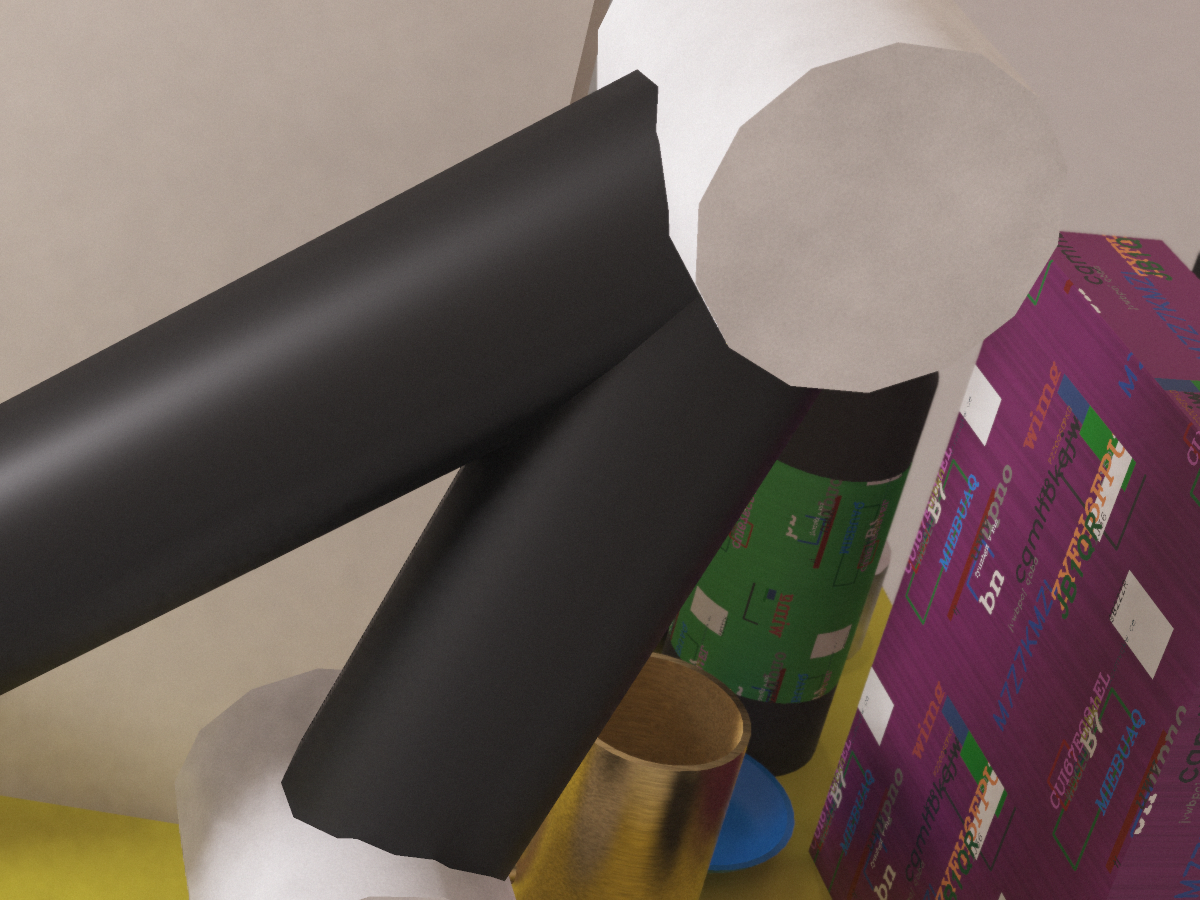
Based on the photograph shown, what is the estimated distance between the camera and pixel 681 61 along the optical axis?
2.090 feet

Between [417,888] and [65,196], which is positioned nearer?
[417,888]

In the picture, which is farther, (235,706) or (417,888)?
(235,706)

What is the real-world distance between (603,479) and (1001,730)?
265 millimetres

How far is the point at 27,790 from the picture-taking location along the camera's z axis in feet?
3.084

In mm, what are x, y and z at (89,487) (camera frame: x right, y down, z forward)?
(-138, 10, 673)

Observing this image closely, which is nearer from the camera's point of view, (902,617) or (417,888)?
(417,888)

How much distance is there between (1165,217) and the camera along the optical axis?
405.4 centimetres

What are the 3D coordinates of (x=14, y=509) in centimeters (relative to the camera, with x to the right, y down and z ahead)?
(-15.9, 1.6, 67.8)

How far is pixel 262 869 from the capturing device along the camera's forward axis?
725mm

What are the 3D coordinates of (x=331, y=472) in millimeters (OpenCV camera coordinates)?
(-72, 6, 669)

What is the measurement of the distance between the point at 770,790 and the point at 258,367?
1.416ft

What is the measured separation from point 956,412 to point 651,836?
2.462 metres

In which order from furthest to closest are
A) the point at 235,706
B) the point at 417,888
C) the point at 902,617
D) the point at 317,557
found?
the point at 902,617 > the point at 317,557 > the point at 235,706 > the point at 417,888

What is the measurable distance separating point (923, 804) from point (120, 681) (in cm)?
30.0

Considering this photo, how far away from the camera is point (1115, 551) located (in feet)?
2.661

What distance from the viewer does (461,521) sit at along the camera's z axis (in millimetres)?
696

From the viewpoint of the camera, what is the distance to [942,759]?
91.6 cm

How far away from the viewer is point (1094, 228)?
394.6 cm

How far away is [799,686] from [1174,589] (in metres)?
0.280

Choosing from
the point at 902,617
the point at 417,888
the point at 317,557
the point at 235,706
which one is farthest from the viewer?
the point at 902,617

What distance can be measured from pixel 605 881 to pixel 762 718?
171mm

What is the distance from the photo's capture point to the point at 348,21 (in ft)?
2.585
